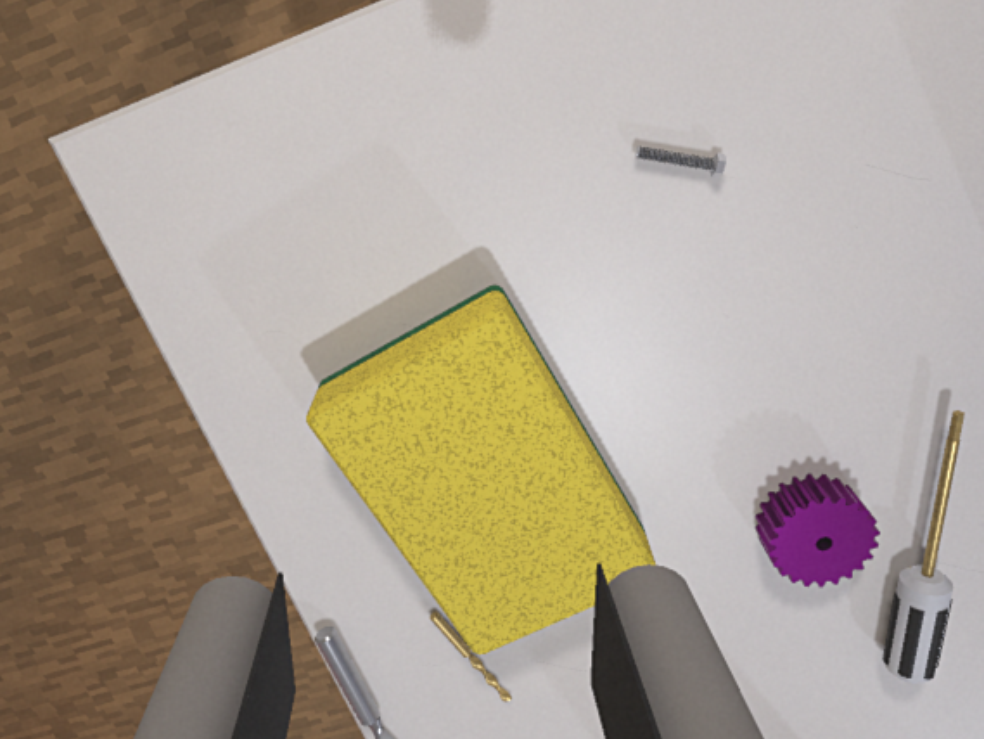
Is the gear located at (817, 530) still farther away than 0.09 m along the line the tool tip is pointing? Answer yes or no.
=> Yes
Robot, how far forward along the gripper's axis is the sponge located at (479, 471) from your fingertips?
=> 14.1 cm or so.
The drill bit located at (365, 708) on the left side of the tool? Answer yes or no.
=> Yes
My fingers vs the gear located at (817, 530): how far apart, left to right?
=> Roughly 13.4 cm to the right.
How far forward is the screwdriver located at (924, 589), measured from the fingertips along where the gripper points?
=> 14.8 cm along the approach axis.
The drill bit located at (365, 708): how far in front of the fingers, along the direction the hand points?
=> The drill bit located at (365, 708): 16.8 cm.
